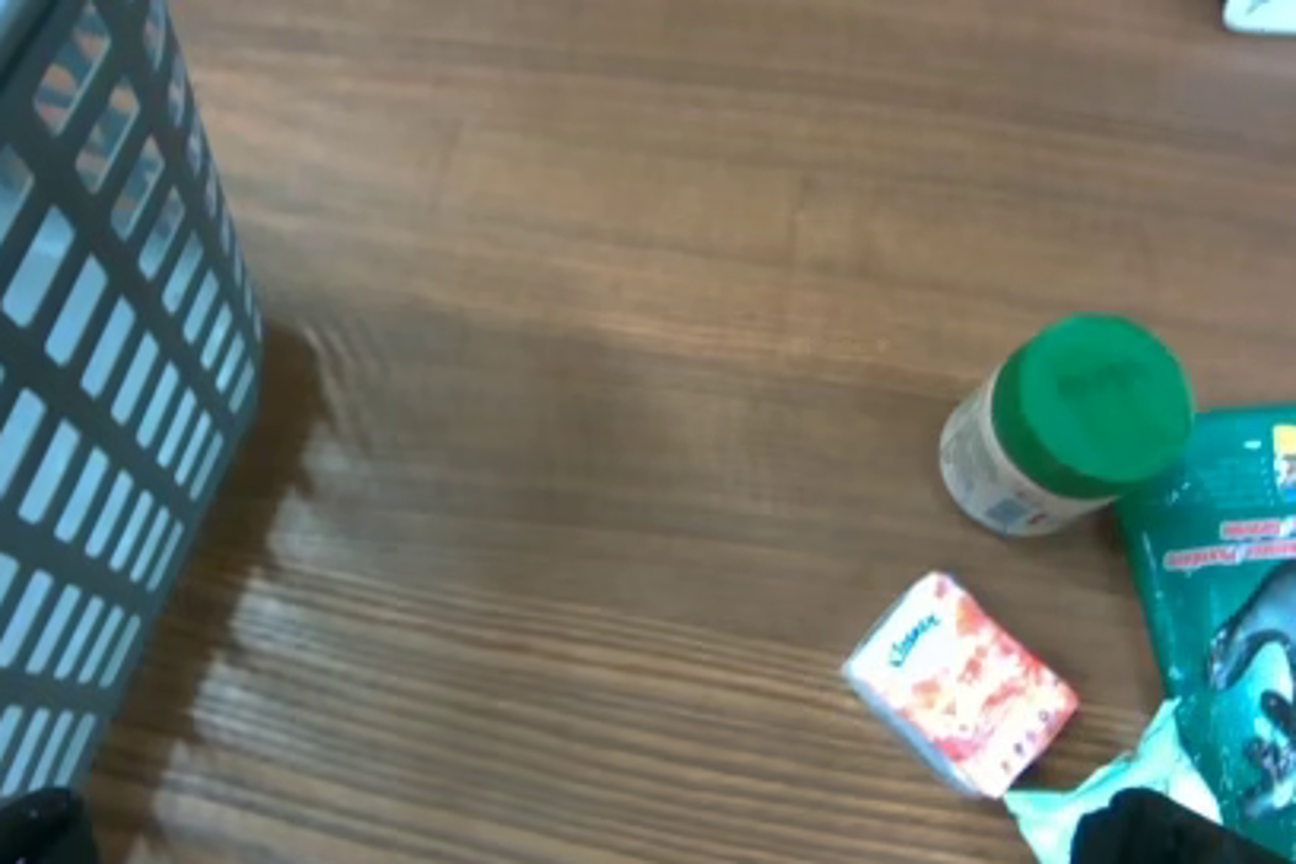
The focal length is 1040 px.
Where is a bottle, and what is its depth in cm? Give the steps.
Position in the image: (1068, 427)
Edge pixels: (950, 492), (1173, 358)
Size in pixels = √((1173 - 950)² + (492 - 358)²) = 260 px
True size ≈ 9.8 cm
Distance from the camera = focal length · true size / size in pixels = 1040 · 9.8 / 260 = 39.2 cm
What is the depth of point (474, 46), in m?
0.509
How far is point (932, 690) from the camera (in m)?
0.395
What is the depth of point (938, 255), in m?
0.482
